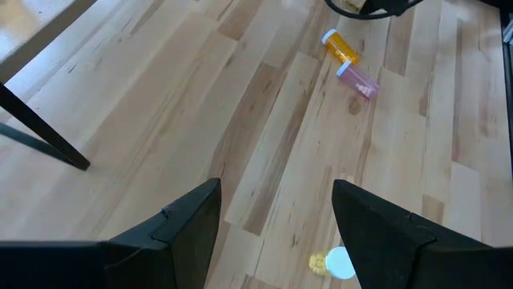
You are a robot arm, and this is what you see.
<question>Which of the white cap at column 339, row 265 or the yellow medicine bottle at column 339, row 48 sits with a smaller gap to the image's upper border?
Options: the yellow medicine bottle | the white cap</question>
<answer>the yellow medicine bottle</answer>
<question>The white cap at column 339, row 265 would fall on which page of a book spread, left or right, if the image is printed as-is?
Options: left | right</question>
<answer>right</answer>
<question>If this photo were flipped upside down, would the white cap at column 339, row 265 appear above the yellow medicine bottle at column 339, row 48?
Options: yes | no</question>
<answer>yes</answer>
